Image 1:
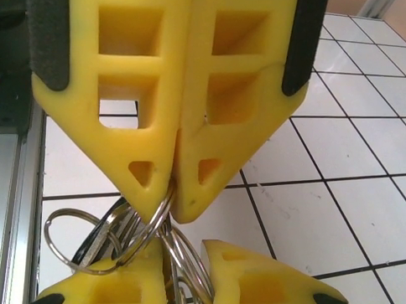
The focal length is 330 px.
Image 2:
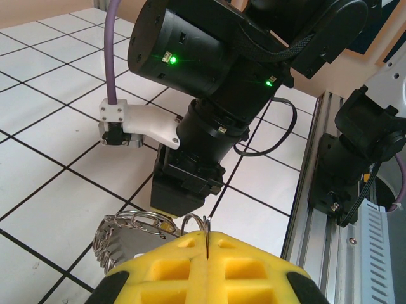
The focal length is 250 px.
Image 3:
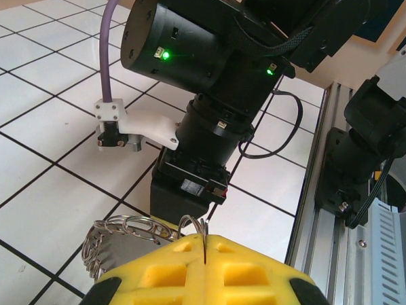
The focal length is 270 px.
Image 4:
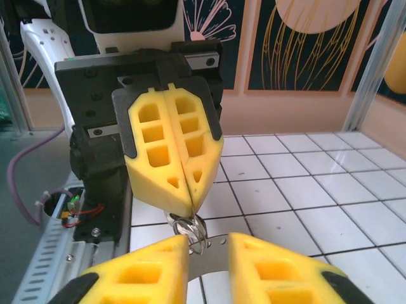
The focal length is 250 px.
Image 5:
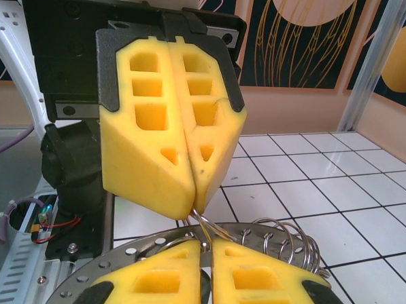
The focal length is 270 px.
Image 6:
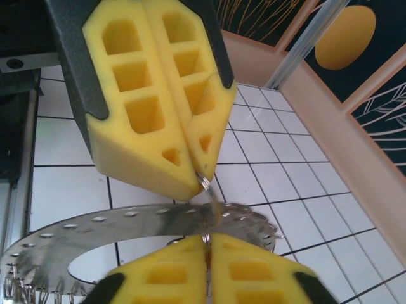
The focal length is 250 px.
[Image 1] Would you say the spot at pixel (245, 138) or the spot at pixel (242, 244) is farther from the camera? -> The spot at pixel (242, 244).
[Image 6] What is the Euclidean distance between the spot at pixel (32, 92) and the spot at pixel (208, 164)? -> 47.5 cm.
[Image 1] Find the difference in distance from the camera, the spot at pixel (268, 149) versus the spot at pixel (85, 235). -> 12.6 cm.
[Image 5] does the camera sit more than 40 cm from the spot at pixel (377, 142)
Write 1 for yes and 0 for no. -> 1
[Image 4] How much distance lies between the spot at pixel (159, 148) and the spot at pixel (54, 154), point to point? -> 56.4 cm.
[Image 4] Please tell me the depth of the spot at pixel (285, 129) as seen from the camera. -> 82.6 cm.
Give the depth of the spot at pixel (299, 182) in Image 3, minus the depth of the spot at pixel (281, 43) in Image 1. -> 33.6 cm.
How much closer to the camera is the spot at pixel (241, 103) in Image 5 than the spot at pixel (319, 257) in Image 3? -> 22.0 cm.
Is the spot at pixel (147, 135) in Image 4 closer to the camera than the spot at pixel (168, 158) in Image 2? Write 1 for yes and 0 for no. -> 1
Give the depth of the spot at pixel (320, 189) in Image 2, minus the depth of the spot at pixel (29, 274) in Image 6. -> 27.0 cm.
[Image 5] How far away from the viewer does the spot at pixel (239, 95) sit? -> 10.2 cm.
